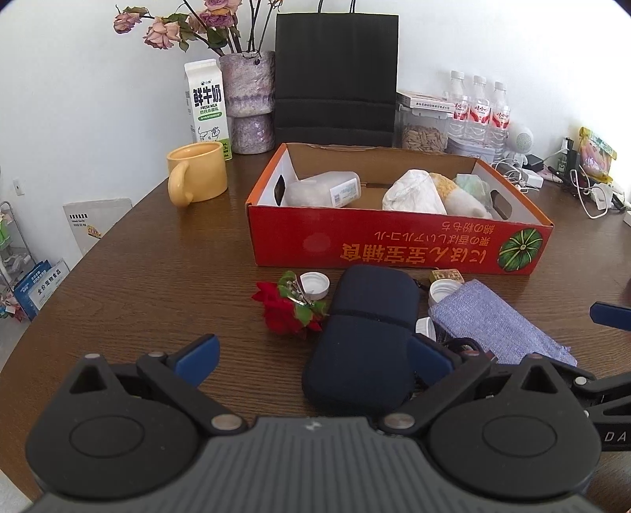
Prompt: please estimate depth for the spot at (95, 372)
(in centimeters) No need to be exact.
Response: 7 centimeters

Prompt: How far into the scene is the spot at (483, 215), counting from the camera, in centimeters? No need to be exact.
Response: 30 centimeters

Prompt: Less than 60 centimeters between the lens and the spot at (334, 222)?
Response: yes

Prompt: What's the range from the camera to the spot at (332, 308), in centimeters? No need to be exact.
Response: 23 centimeters

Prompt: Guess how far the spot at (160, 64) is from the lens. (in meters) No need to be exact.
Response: 0.59 meters

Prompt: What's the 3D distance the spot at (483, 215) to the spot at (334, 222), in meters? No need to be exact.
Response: 0.18 meters

